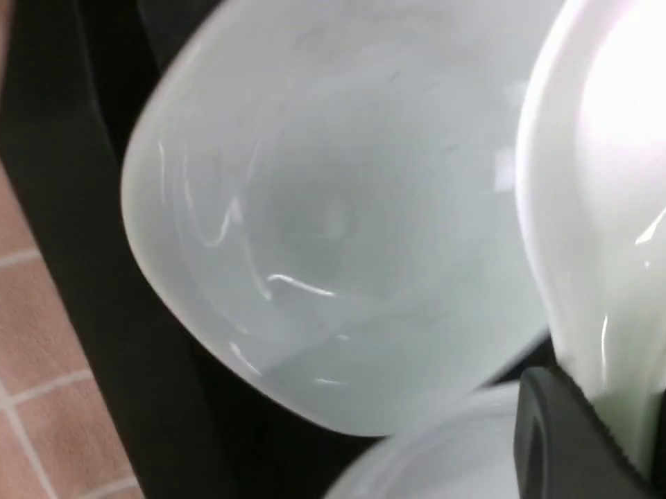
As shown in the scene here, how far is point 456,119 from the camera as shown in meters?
0.187

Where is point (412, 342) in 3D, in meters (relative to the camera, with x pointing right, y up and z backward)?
(0.026, -0.030, -0.200)

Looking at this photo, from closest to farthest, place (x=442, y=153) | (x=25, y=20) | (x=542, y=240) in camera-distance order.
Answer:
(x=542, y=240)
(x=25, y=20)
(x=442, y=153)

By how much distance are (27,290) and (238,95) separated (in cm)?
8.6

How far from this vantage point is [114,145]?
0.162 meters

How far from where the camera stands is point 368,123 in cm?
18.2

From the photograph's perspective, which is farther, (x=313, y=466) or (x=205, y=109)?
(x=313, y=466)

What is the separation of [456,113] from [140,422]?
0.130m

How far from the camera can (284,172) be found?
0.182 metres

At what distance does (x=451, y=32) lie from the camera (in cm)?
17.8

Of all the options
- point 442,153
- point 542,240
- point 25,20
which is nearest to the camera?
point 542,240

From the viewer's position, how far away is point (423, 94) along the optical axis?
18.3 centimetres

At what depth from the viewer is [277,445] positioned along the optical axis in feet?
0.699

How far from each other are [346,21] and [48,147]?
8.2cm

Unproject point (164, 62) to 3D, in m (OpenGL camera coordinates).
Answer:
(-0.045, 0.050, -0.172)

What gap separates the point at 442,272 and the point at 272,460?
8.6 centimetres

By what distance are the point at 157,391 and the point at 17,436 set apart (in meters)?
0.055

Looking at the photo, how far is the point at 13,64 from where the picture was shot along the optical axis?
0.156 m

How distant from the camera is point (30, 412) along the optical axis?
20.0 centimetres

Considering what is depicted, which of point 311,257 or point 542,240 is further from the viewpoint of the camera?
point 311,257

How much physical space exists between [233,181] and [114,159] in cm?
3.2

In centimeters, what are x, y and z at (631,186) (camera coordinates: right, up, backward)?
(5.5, 1.2, -11.4)

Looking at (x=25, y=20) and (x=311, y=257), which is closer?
(x=25, y=20)
